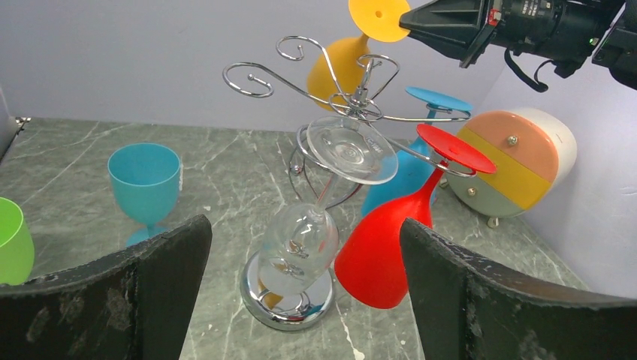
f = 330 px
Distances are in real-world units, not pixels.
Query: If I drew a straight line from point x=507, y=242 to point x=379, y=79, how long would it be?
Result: 50.8 cm
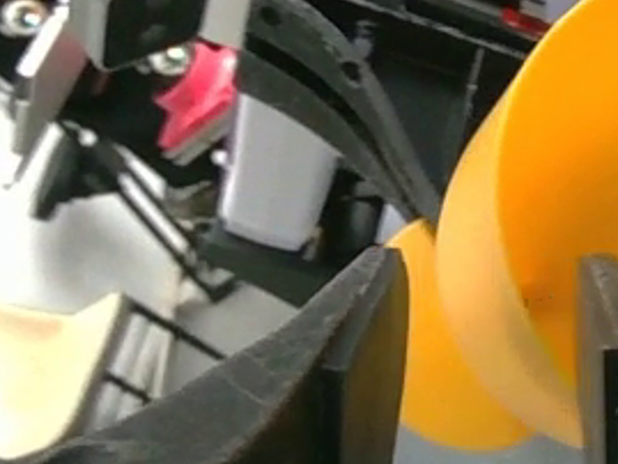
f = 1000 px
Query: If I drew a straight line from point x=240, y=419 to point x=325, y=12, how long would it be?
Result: 25.8 cm
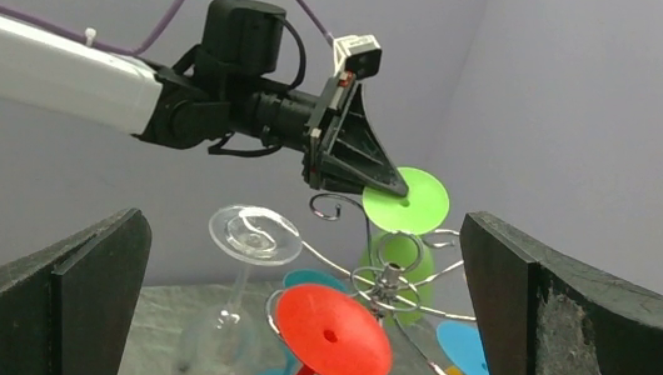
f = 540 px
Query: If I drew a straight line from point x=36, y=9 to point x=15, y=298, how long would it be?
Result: 64.4 cm
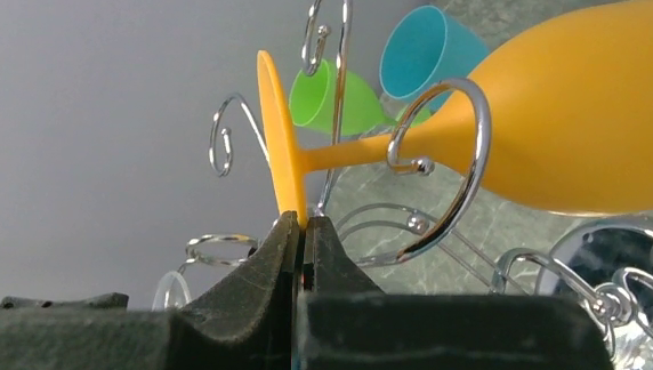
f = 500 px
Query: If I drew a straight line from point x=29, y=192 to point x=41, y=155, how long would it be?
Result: 5.5 cm
